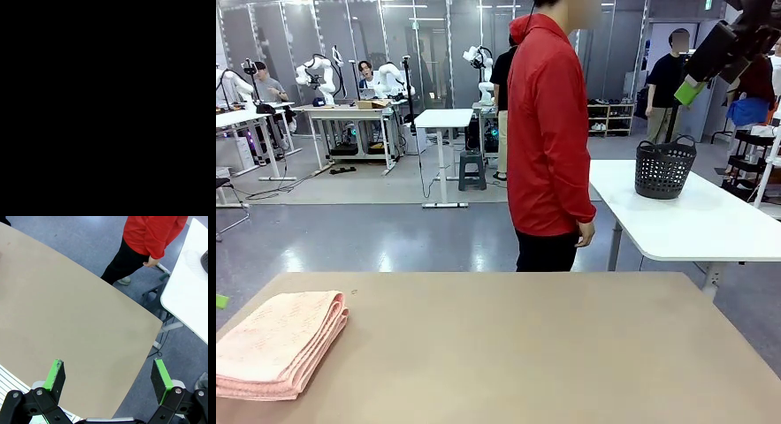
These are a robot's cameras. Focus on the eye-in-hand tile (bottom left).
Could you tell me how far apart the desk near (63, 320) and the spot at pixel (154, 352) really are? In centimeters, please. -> 134.8 centimeters
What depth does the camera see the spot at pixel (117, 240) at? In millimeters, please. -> 1932 millimeters
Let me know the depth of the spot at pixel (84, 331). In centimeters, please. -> 68.2 centimeters
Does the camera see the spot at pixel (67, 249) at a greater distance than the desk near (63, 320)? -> Yes
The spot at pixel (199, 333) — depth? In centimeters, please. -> 84.4 centimeters
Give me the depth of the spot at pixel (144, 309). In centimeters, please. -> 77.5 centimeters
